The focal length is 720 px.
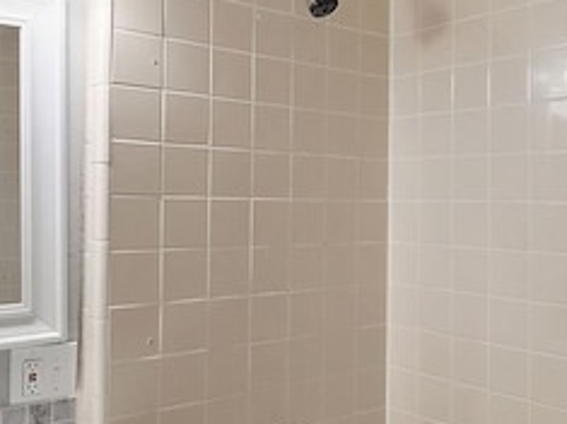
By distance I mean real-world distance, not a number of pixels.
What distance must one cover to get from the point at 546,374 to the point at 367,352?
533 mm

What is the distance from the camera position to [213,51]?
5.65 feet

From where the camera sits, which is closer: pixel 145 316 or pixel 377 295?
pixel 145 316

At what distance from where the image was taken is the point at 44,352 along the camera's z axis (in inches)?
61.9

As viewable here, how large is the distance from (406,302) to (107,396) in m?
0.87

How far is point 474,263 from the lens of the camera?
184 centimetres

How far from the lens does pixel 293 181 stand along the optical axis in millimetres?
1867

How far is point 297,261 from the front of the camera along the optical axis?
1876mm

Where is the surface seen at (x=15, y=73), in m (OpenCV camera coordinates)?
(-0.55, -0.29, 1.55)

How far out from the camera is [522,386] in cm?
172

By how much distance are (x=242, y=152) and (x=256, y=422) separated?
0.67 m

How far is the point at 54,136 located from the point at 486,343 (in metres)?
1.14

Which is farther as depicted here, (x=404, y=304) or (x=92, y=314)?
(x=404, y=304)

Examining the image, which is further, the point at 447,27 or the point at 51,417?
the point at 447,27

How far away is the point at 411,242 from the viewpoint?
6.62 ft

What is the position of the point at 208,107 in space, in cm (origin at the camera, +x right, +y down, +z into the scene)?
(-17, -25, 172)

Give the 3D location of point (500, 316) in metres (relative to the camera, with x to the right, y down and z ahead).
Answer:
(0.55, 0.26, 1.77)

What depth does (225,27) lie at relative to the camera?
1741 mm

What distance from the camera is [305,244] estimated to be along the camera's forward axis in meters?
1.89

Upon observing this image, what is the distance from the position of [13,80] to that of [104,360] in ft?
2.01

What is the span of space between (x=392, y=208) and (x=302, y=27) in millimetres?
576
